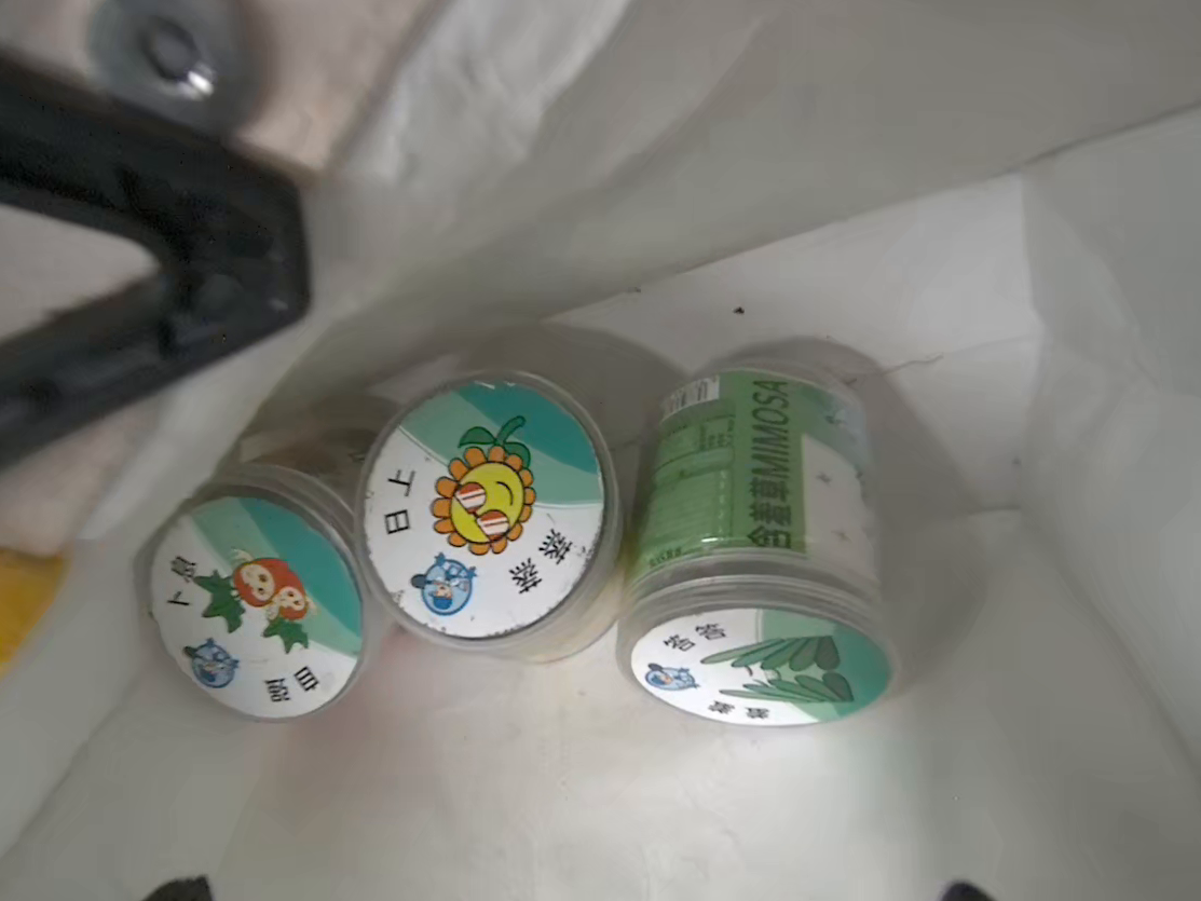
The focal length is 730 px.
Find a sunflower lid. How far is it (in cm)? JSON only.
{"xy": [488, 473], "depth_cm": 20.9}
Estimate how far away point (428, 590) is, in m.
0.22
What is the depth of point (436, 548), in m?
0.21
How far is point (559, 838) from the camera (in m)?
0.25
